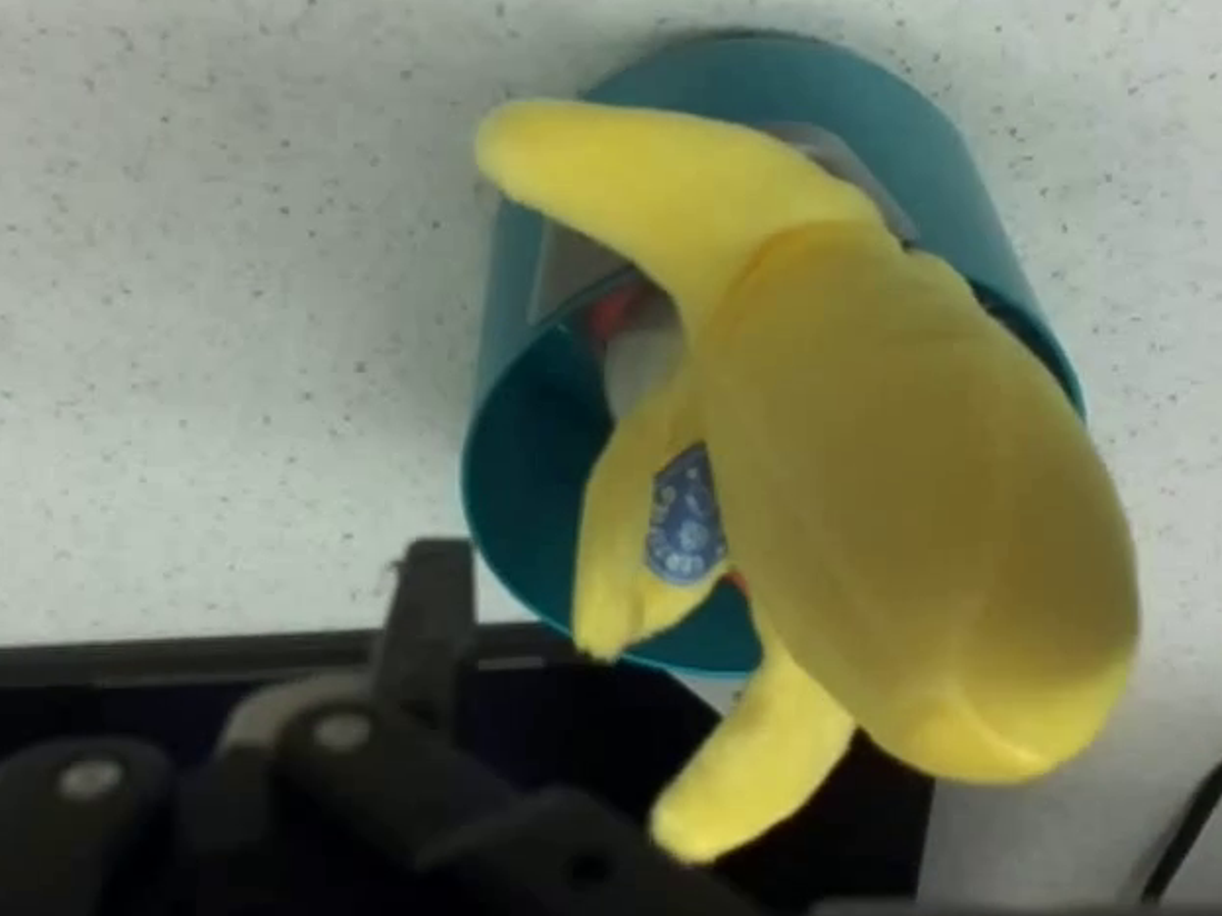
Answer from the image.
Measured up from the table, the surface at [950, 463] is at 14.4 cm.
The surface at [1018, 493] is 14.9 cm above the table.
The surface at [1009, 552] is 15.5 cm above the table.
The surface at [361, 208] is 0.0 cm above the table.
